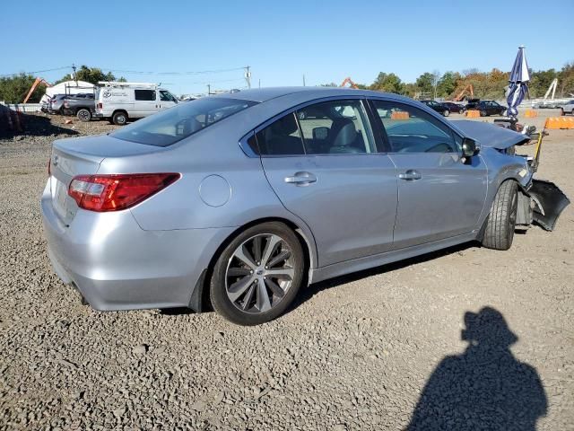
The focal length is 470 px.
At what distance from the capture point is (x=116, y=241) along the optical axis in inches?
102

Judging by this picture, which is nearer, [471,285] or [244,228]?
[244,228]

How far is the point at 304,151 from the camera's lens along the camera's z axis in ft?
10.8

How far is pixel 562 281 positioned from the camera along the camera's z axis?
403cm

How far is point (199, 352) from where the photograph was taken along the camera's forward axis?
9.47ft

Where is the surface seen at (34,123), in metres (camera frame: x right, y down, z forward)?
(-11.59, -4.22, 21.34)

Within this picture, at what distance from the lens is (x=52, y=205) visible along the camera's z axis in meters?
3.18

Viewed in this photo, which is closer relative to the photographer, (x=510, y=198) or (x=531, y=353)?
(x=531, y=353)

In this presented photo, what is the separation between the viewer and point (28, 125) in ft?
68.0

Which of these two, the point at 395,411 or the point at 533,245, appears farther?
the point at 533,245

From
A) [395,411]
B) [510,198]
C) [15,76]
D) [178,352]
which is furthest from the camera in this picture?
[15,76]

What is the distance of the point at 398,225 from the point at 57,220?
2.47 metres

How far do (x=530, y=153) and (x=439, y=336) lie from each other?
12.0 metres

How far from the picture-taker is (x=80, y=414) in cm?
230

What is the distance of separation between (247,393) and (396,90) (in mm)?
80793

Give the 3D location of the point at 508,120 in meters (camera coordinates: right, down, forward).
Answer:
(5.25, -2.24, 11.00)

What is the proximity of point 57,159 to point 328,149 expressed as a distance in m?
1.90

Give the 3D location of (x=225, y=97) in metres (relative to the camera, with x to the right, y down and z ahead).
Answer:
(-0.50, -0.95, 3.75)

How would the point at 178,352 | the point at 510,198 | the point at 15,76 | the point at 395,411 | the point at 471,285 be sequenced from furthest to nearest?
the point at 15,76, the point at 510,198, the point at 471,285, the point at 178,352, the point at 395,411

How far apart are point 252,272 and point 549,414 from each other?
1.83 m

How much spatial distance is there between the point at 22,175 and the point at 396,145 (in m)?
8.21

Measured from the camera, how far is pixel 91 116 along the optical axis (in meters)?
28.2

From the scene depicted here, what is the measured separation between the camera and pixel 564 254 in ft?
15.4
